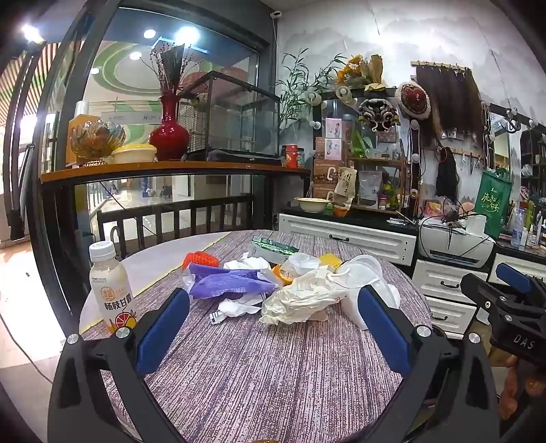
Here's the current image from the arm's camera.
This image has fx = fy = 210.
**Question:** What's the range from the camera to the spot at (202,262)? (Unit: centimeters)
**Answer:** about 44.8 cm

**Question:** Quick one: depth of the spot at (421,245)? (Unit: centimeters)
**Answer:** about 79.7 cm

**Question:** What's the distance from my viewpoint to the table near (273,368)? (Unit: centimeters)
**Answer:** about 21.9 cm

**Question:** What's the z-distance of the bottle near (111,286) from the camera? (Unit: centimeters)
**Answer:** about 20.1 cm

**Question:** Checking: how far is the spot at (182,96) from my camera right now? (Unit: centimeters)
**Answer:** about 106.3 cm

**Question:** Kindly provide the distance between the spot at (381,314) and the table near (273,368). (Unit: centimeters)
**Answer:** about 20.0 cm

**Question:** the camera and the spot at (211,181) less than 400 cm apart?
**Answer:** yep

